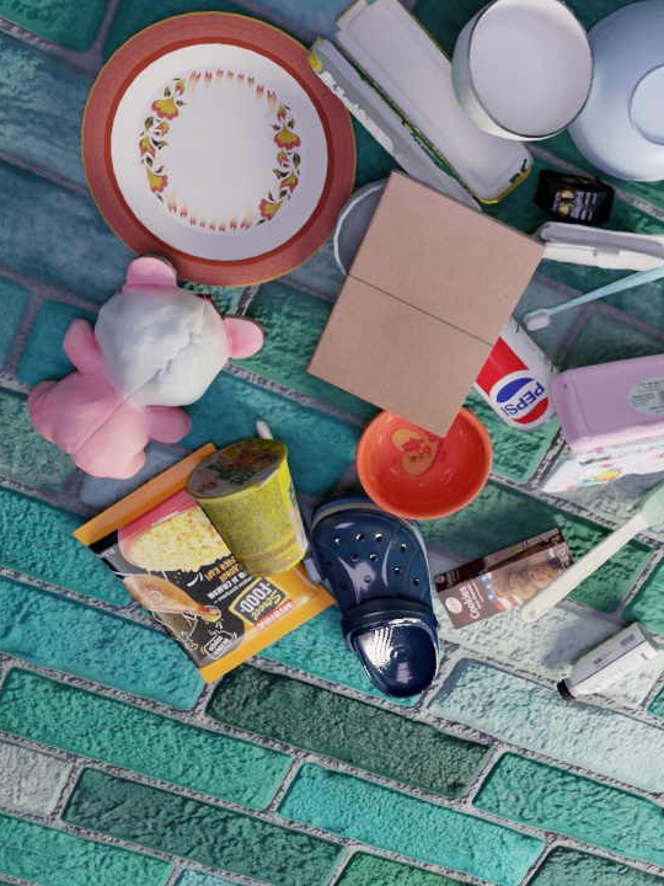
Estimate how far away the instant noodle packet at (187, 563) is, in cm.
113.1
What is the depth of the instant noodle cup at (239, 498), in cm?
106.3
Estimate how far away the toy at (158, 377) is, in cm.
101.1
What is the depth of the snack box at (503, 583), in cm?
116.8
